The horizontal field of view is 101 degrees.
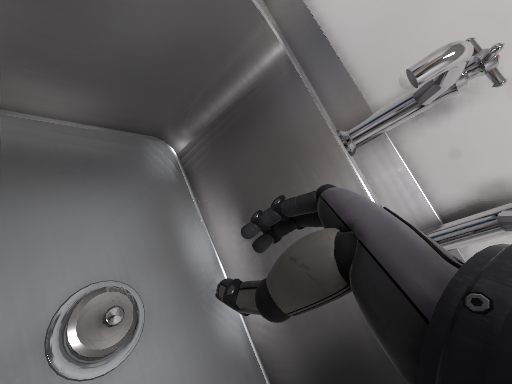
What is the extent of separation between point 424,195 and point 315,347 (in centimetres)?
28.4

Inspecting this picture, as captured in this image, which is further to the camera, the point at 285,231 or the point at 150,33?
the point at 150,33

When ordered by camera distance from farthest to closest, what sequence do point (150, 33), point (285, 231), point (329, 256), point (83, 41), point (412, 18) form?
point (412, 18) → point (150, 33) → point (83, 41) → point (285, 231) → point (329, 256)

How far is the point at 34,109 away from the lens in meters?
0.263

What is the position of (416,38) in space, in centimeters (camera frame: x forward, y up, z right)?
(32.4, 23.5, 24.6)

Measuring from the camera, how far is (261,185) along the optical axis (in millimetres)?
354

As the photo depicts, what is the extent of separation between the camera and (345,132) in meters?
0.323

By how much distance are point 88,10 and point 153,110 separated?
0.154 meters

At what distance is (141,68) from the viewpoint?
0.915ft

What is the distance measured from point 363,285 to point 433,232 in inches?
11.83

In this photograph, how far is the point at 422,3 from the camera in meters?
0.318

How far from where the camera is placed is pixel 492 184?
11.52 inches

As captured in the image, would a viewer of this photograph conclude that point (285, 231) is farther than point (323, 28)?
No

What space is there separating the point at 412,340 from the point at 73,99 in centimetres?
38.6

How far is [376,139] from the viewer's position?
346 millimetres

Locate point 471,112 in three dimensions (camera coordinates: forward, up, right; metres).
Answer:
(0.299, 0.112, 0.304)

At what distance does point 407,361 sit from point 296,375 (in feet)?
1.262

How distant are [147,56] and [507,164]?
1.623ft

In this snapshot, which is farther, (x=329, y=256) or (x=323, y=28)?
(x=323, y=28)

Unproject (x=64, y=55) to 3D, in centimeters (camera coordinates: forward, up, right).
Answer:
(22.7, 14.7, -20.6)

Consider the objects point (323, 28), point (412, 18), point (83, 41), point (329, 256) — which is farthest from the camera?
point (323, 28)

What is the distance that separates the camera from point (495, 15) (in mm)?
282

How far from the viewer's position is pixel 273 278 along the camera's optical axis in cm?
8.7
